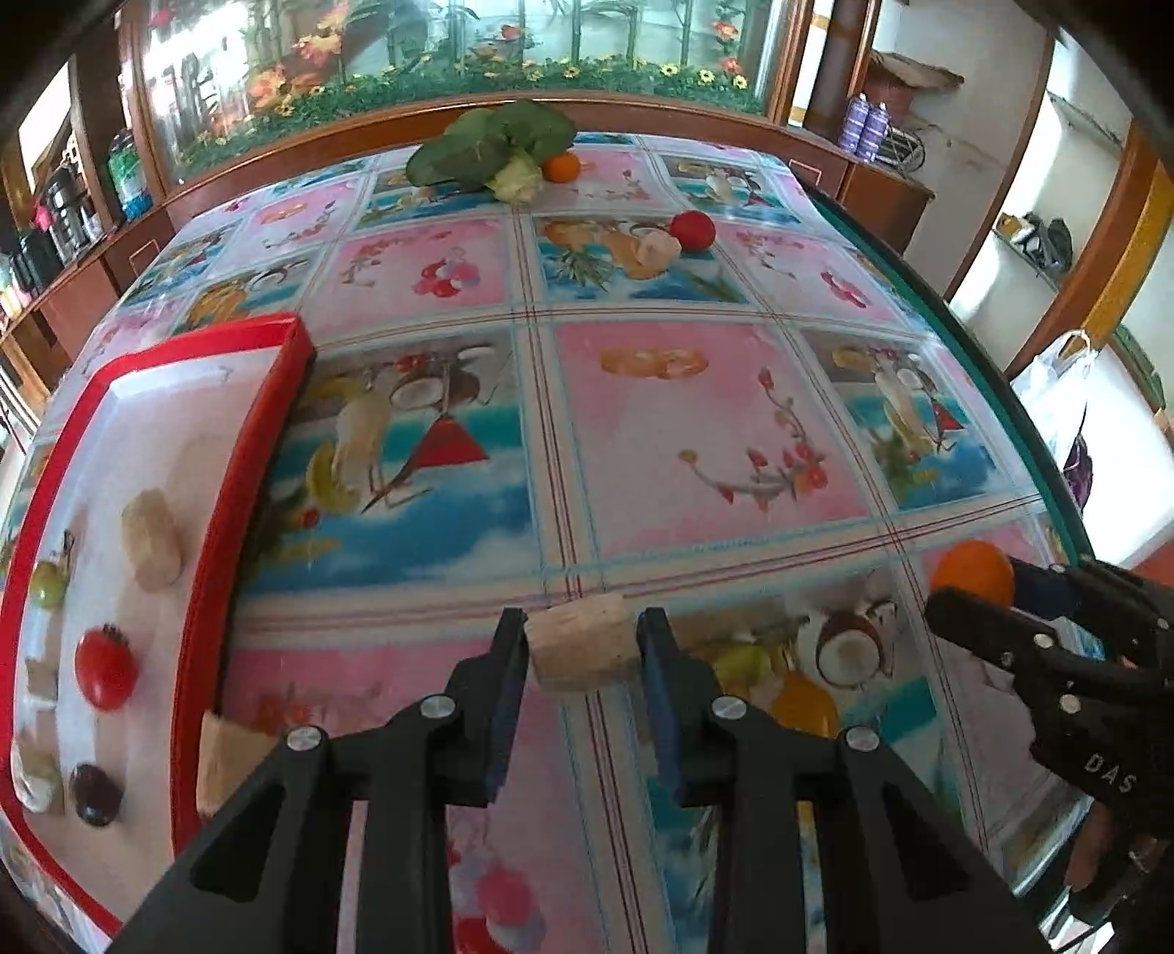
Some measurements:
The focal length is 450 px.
Operator: To switch this shot from landscape to portrait, suppose you rotate it a quarter turn to the right, clockwise. Would the red fruit at x=695, y=230 then sit above or below the pale tan cut block at x=234, y=750?
Robot: below
Operator: Would moving the gripper leftward in the image take it from the pale tan cut block at x=234, y=750 toward the wooden block at x=580, y=641?
Robot: no
Operator: A scanner reads this picture one horizontal line at a time, beginning with the bottom line. Which of the pale tan cut block at x=234, y=750 or the red fruit at x=695, y=230 does it reach first?
Robot: the pale tan cut block
Operator: If a lamp at the camera lit two equally pale objects, which would get less light, the red fruit at x=695, y=230 or the pale tan cut block at x=234, y=750?
Robot: the red fruit
